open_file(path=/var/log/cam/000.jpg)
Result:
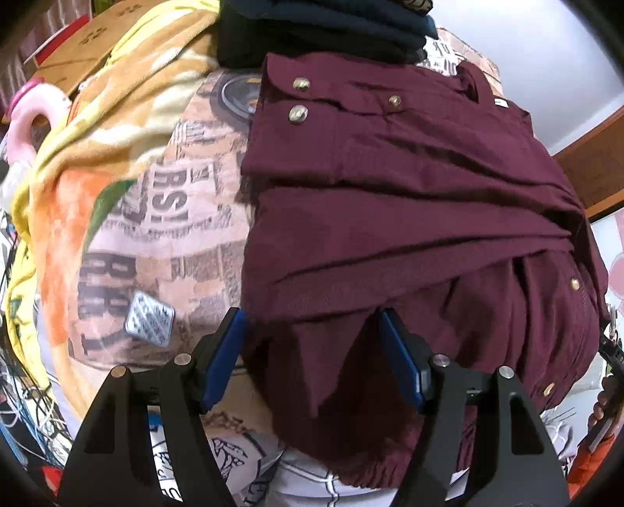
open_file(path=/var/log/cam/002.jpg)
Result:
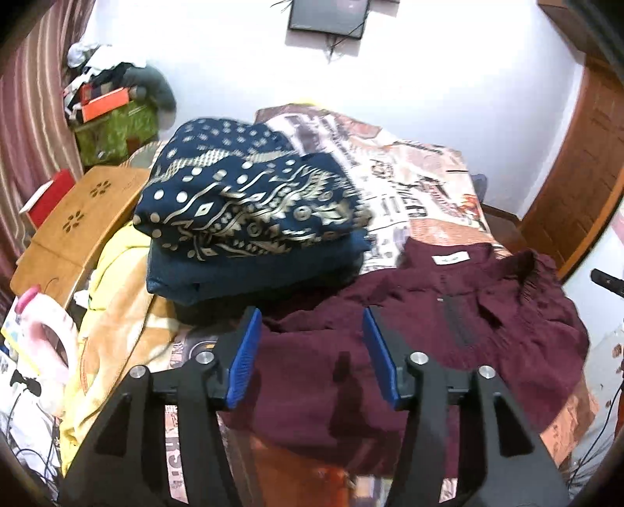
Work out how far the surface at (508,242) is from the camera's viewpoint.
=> Approx. 58.0 inches.
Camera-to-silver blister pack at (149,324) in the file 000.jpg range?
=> Approx. 4.5 inches.
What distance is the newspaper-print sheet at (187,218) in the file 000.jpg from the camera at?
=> Approx. 6.1 inches.
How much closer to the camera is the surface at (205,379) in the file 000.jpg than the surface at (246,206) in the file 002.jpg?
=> 4.1 inches.
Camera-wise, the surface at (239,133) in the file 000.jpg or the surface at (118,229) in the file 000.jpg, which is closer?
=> The surface at (118,229) in the file 000.jpg.
